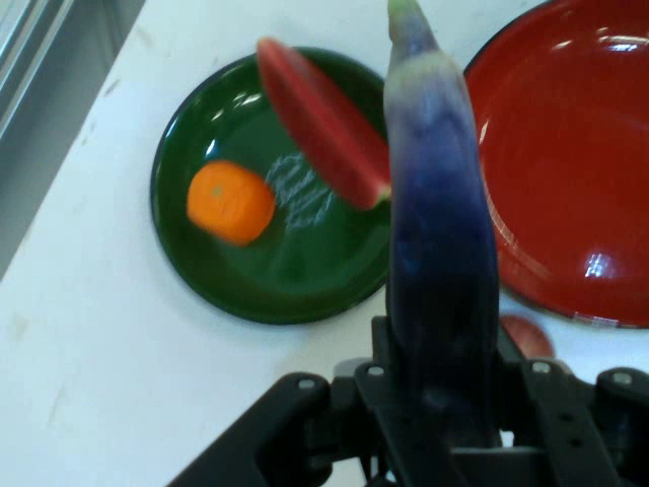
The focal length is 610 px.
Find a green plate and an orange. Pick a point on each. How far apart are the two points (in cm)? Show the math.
Green plate: pixel (316, 263), depth ≈ 47.9 cm
Orange: pixel (230, 202), depth ≈ 44.9 cm
Gap across the image ≈ 7.8 cm
Depth gap = 47.9 - 44.9 = 3.0 cm
Distance = sqrt(gap across the image^2 + depth gap^2) = sqrt(7.8^2 + 3.0^2) = 8.4 cm
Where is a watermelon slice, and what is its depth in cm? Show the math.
Pixel: (343, 147)
Opposite edges: (257, 45), (385, 198)
Size in pixels = sqrt((385 - 257)^2 + (198 - 45)^2) = 199 px
True size ≈ 14.0 cm
Depth = focal length * true size / size in pixels = 610 * 14.0 / 199 = 42.9 cm
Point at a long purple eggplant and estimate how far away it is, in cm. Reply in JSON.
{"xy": [442, 298], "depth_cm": 14.6}
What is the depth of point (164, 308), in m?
0.510
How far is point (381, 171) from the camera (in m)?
0.409
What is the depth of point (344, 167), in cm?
41.4
